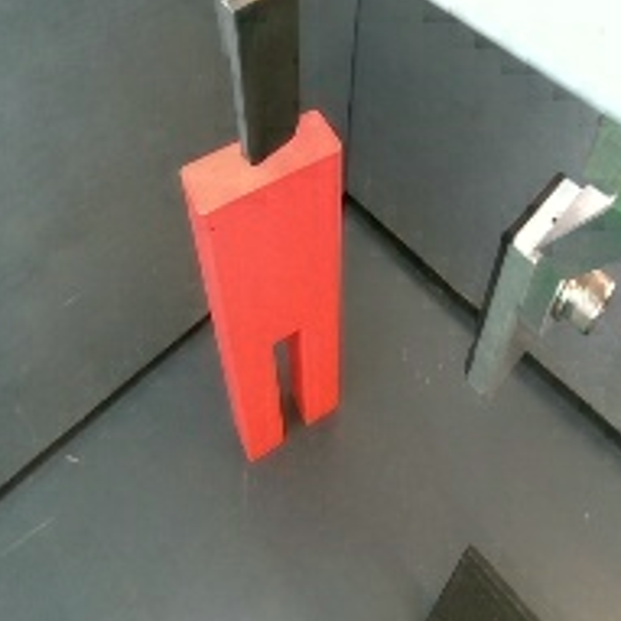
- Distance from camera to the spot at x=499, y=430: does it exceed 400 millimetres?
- no
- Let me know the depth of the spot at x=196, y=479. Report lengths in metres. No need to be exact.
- about 0.31 metres
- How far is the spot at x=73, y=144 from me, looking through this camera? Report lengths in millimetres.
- about 317 millimetres
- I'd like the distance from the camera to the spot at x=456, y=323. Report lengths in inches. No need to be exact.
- about 14 inches
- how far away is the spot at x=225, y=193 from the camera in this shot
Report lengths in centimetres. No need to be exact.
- about 20 centimetres
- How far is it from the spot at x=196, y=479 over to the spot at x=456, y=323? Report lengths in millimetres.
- about 192 millimetres
